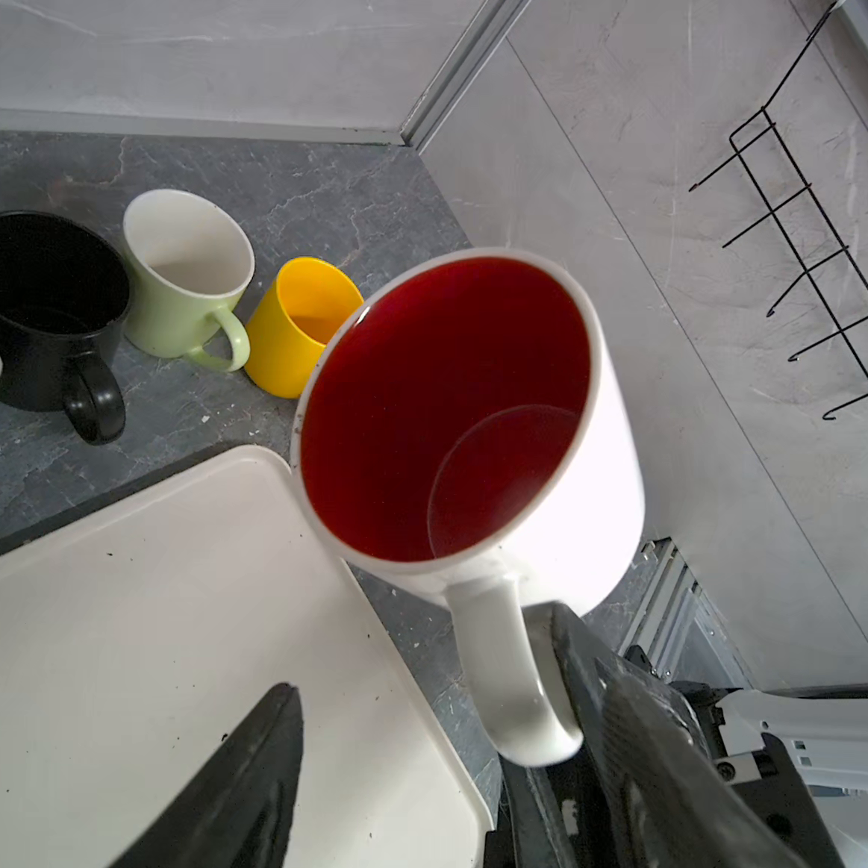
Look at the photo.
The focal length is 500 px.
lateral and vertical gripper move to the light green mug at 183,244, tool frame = left 19.8 cm and up 3.2 cm
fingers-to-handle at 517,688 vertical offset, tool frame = up 0.1 cm
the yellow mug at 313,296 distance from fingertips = 39.9 cm
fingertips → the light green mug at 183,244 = 38.9 cm
